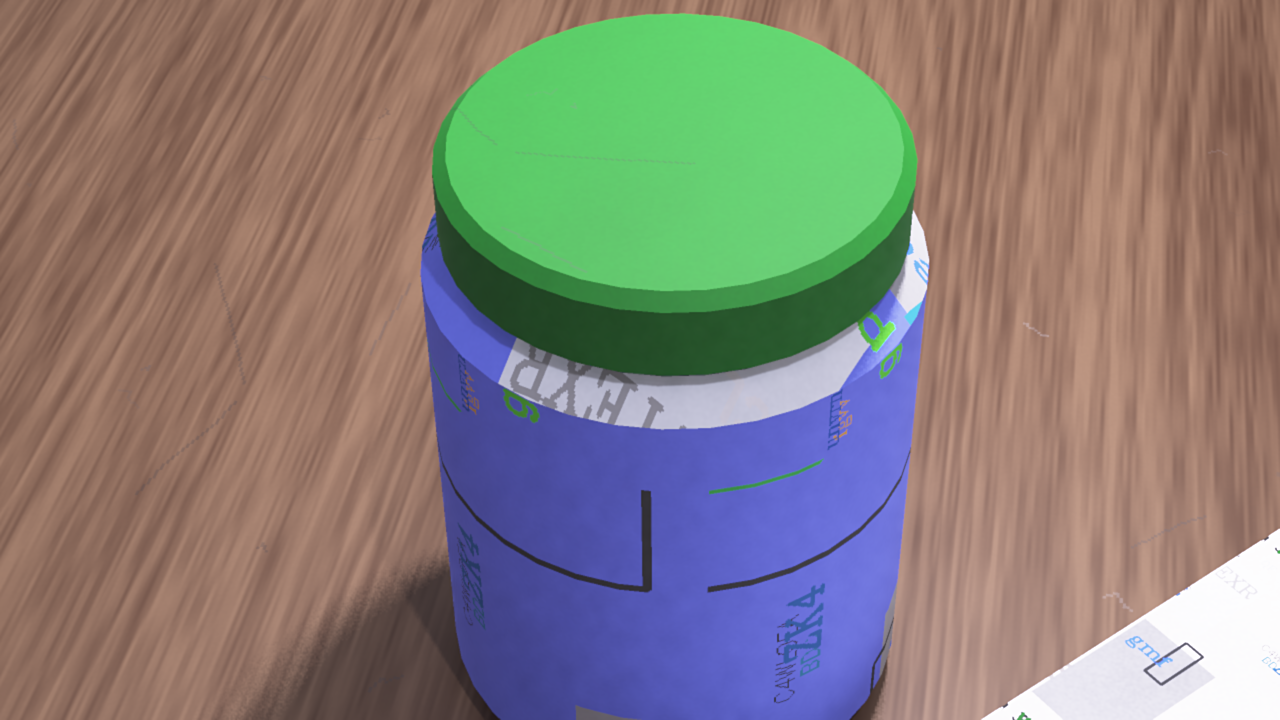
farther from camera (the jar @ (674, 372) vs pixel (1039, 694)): pixel (1039, 694)
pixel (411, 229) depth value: 18.2 inches
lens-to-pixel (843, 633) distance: 13.5 inches
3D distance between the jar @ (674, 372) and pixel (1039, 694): 4.0 inches
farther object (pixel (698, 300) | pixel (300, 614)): pixel (300, 614)
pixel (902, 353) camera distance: 12.4 inches
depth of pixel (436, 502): 15.9 inches
